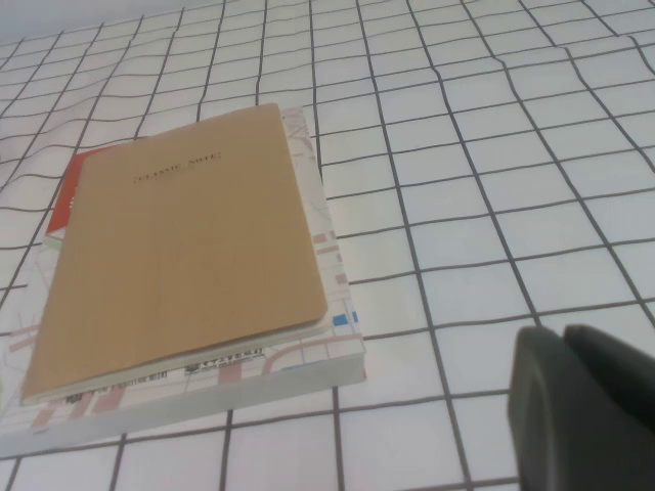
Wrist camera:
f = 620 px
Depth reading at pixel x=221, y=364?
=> 10.7 in
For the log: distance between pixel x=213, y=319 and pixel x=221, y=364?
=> 0.9 in
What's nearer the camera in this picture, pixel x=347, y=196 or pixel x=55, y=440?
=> Pixel x=55, y=440
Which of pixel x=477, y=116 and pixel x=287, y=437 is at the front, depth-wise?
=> Pixel x=287, y=437
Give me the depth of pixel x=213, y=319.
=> 11.2 in
